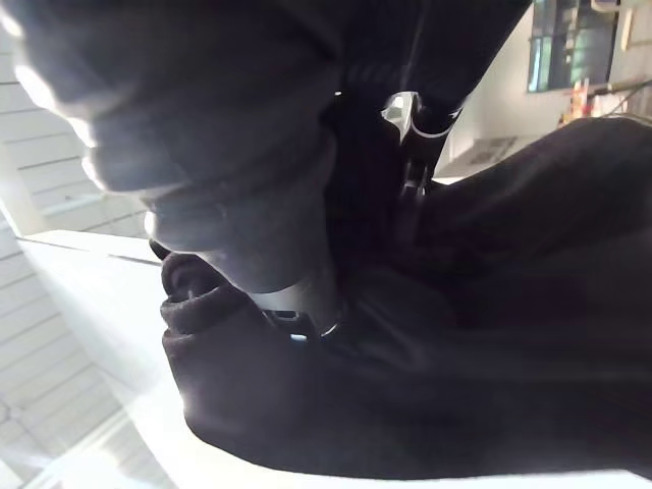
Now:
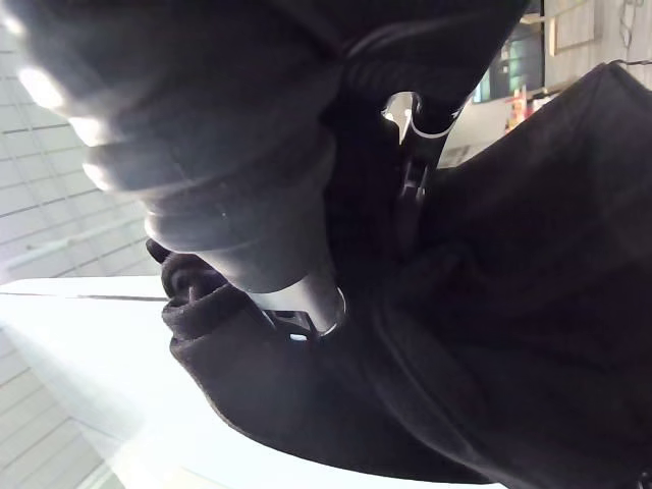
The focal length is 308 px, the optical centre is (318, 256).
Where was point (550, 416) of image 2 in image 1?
out of view
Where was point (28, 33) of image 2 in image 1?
on the gripper
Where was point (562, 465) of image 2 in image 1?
out of view
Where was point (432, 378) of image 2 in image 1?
on the gripper
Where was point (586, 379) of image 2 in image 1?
out of view
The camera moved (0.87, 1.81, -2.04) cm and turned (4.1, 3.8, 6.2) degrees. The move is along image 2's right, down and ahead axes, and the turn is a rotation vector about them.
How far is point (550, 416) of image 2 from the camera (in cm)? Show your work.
Same point in image 1: out of view, so can't triangulate
Estimated depth ~ 8.0 cm
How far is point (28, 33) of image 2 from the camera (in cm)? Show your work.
Same point in image 1: it moves with the camera, so can't triangulate
Estimated depth ~ 3.2 cm
